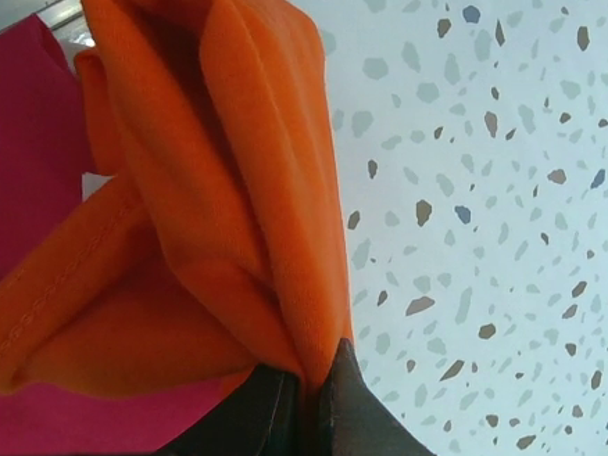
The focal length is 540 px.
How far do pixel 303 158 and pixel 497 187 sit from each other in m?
0.33

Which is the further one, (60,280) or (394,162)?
(394,162)

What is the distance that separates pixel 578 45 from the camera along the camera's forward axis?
42.9 cm

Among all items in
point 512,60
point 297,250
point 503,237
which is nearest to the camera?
point 297,250

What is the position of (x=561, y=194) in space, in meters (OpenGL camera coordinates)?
(0.222, 0.029, -0.453)

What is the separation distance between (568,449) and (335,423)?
1.818 feet

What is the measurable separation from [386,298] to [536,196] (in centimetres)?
16.1

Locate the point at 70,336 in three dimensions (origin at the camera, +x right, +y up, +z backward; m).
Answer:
(-0.061, -0.028, -0.144)

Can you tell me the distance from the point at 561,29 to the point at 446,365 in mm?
285

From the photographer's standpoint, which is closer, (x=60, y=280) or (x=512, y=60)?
(x=60, y=280)

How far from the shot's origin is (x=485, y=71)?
0.40 metres

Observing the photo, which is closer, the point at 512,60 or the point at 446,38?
the point at 446,38

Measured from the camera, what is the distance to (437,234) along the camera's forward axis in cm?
40.9

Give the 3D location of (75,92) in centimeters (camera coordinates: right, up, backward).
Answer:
(-10.5, 6.3, -26.0)

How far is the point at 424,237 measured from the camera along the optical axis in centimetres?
40.4

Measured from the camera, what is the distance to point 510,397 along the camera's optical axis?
0.48 m

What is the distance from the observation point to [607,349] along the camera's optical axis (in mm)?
521

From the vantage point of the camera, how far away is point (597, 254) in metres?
0.49

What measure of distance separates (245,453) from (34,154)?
23.3 centimetres

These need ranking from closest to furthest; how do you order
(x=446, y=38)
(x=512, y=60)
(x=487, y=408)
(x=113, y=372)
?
(x=113, y=372)
(x=446, y=38)
(x=512, y=60)
(x=487, y=408)

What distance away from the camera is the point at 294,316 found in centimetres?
11.6

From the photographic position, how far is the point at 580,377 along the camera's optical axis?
0.51 meters

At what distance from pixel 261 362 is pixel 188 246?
1.19 inches
